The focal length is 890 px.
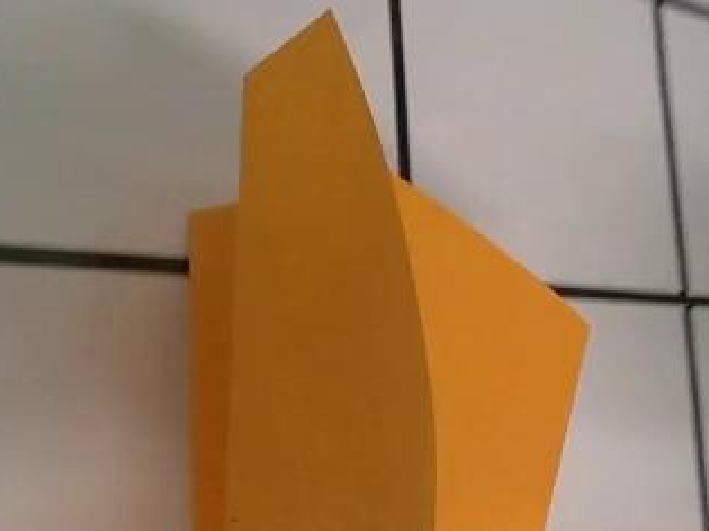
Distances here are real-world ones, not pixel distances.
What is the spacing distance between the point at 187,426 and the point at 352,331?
6.3cm

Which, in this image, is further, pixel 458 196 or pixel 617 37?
pixel 617 37

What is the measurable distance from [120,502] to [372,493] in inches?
2.78

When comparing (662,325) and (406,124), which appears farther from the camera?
(662,325)

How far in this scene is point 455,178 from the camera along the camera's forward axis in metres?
0.23

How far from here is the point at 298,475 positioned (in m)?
0.14

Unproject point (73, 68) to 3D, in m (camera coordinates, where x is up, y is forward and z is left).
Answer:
(0.040, 0.192, 0.058)

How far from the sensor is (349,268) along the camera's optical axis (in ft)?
0.47

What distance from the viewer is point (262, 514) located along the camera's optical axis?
14.5 cm

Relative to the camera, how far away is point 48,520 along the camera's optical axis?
16.9cm

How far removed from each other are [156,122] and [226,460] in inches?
2.91

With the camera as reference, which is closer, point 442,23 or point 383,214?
point 383,214

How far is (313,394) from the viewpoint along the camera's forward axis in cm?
14.1

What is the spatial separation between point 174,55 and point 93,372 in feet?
0.24

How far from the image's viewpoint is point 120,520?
0.18 meters

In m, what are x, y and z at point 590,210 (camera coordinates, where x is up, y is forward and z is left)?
(0.016, 0.256, -0.069)

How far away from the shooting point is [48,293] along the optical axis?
0.18 metres
